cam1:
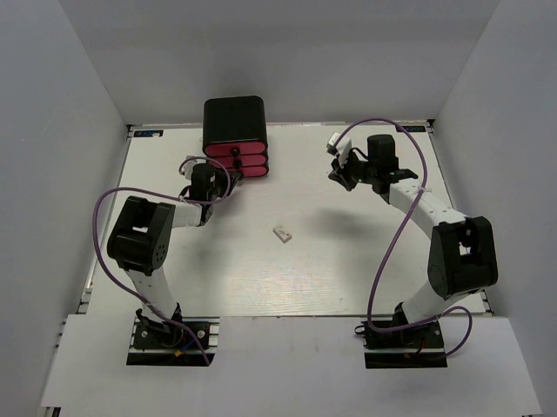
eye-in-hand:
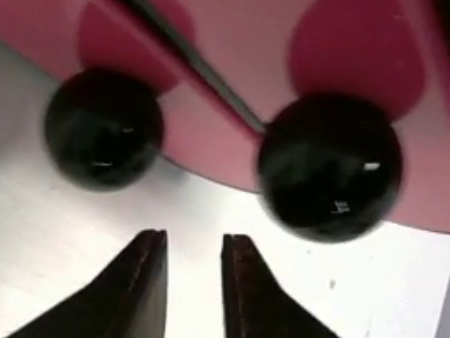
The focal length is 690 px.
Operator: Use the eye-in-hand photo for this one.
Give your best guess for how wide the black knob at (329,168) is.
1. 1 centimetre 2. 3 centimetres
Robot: 2
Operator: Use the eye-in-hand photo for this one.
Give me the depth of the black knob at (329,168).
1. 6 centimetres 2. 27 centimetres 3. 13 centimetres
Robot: 3
